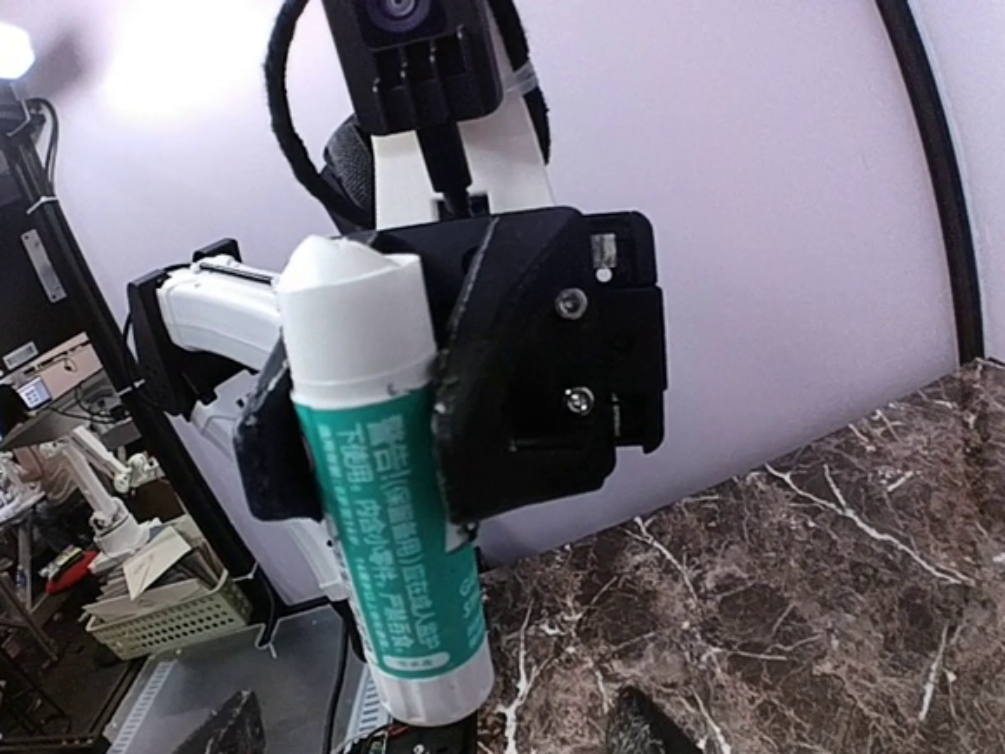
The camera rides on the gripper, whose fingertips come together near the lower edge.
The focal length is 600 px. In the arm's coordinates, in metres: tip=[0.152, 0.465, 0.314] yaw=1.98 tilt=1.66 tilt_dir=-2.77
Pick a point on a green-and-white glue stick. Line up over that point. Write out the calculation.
Green-and-white glue stick: pixel (389, 504)
Going straight down, the gripper lands at: (435, 720)
Offset right in the picture ≈ 0.011 m, after correcting for the viewing angle (in raw pixels, the point is left of the landing spot)
Offset up in the picture ≈ 0.003 m
Picture right, in the arm's axes = (cos(yaw), sin(yaw)) = (cos(1.98), sin(1.98)) = (-0.398, 0.917)
Picture up, in the arm's axes = (-sin(yaw), cos(yaw)) = (-0.917, -0.398)
Move = offset right × picture right + offset up × picture up = 0.011 × (-0.398, 0.917) + 0.003 × (-0.917, -0.398) = (-0.007, 0.009) m
Goal = tip + move = (0.152, 0.465) + (-0.007, 0.009) = (0.145, 0.474) m
Length of the move = √((-0.007)² + 0.009²) = 0.011 m
Lined up before the move (within 0.02 m)? 0.011 < 0.02, so yes
